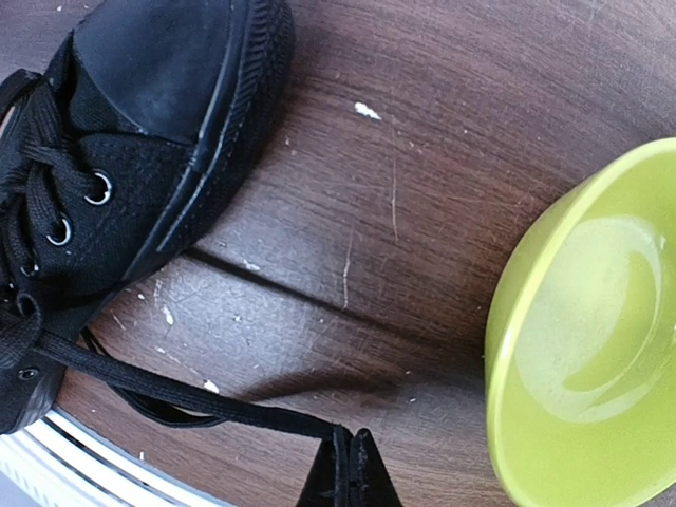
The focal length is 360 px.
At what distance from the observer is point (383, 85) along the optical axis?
0.108m

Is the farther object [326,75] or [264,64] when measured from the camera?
[326,75]

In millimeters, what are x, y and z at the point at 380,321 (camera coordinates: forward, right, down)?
(119, 13, 24)

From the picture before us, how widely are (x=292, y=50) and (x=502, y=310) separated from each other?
0.088 meters

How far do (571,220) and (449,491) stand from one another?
0.430ft

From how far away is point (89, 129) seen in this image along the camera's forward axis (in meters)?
0.070

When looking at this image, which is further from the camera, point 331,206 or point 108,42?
point 331,206

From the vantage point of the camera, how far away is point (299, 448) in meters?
0.129

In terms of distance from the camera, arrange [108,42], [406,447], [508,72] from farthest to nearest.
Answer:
[406,447] → [508,72] → [108,42]

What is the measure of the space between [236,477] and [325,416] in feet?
0.191

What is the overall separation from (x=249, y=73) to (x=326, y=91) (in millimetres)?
38

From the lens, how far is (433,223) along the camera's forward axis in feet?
0.372

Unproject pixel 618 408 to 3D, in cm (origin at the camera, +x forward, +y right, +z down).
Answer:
(9.8, 10.4, 5.9)

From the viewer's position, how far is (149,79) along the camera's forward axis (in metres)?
0.071

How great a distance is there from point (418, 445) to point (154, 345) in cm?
11.3

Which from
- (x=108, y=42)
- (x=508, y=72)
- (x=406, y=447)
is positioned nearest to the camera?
(x=108, y=42)

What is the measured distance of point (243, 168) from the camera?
0.098 metres

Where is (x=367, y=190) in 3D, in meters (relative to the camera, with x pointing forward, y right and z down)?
(0.114, 0.008, -0.019)

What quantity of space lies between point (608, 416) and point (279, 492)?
14.1cm

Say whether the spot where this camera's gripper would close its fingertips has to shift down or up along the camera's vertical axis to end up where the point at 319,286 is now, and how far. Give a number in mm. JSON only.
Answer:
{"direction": "up", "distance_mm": 43}

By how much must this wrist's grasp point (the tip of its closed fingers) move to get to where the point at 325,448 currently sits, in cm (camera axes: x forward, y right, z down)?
(-1.4, -0.6, -0.6)

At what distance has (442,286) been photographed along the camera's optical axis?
116 mm

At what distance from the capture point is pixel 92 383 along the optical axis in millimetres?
135

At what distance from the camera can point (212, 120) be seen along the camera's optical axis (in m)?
0.078

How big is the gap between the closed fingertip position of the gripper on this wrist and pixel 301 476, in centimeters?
6.1

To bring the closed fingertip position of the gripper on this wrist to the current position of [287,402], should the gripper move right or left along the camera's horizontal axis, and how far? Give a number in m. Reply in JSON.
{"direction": "left", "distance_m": 0.023}

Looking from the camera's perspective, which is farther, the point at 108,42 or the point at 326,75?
the point at 326,75
